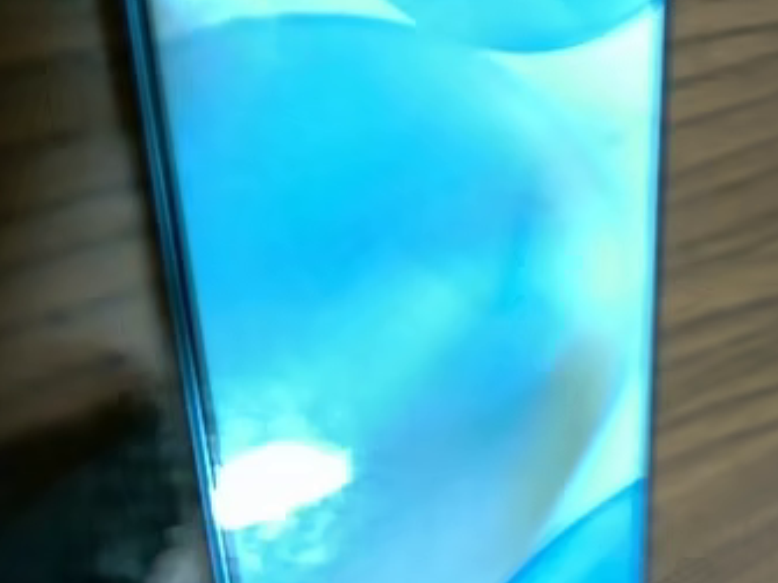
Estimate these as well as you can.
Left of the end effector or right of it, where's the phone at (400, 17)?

Left.

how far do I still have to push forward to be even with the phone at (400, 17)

2.2 cm.

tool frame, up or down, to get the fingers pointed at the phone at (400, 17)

Up.

